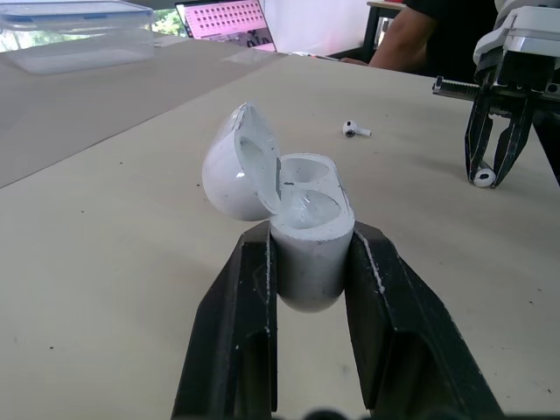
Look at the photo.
distance from the earbud case seen at (302, 229) to point (443, 231)? Answer in a sentence.
The distance from the earbud case seen at (302, 229) to point (443, 231) is 18.5 centimetres.

From where this photo was taken, how far away is the earbud case seen at (302, 229)? Answer in a sentence.
The earbud case seen at (302, 229) sits 7.6 centimetres from the camera.

Of point (431, 185) and point (335, 194), which is a longer way from the camera? Answer in a sentence.
Ranking point (431, 185) and point (335, 194) by depth, the farther comes out as point (431, 185).

